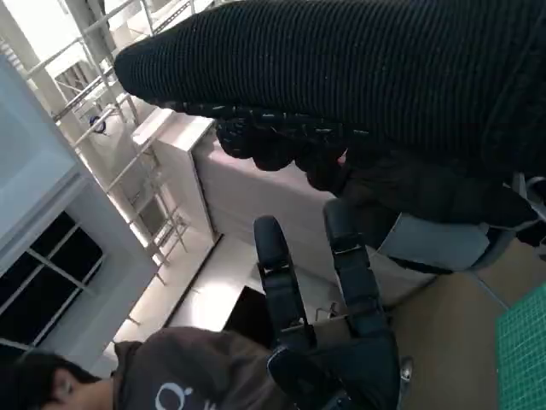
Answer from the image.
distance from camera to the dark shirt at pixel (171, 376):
21.3in
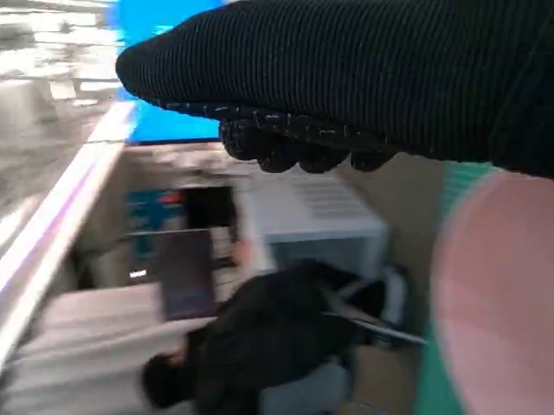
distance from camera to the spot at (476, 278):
9.0in
